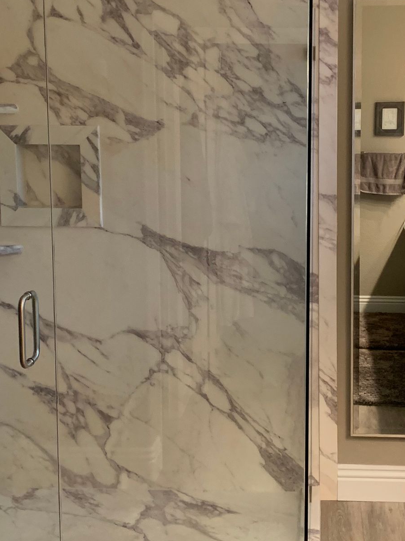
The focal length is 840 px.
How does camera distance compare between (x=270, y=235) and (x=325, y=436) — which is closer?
(x=270, y=235)

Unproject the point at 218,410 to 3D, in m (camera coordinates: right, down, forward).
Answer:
(0.06, 0.45, 2.74)

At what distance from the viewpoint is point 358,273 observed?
10.6 feet

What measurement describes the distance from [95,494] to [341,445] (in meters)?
1.08

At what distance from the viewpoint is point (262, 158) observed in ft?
8.47

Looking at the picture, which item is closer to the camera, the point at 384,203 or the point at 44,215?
the point at 44,215

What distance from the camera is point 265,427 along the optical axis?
2758 millimetres

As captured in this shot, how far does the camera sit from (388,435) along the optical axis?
10.9 ft

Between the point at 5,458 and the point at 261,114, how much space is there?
1.37 metres

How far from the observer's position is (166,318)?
268cm

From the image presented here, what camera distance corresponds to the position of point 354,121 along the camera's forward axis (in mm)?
3141

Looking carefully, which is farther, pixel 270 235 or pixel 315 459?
pixel 315 459

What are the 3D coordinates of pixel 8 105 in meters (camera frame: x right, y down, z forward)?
(-0.59, -0.50, 2.62)

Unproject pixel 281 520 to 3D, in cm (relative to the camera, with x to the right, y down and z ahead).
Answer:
(26, 81, 276)

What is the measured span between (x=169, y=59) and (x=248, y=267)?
678 mm

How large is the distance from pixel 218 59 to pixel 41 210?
2.32ft

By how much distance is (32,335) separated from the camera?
271cm

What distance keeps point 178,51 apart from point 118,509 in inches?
57.3

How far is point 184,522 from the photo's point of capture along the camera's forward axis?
276cm

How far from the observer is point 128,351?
2.69 m

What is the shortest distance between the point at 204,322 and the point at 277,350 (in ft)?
0.82
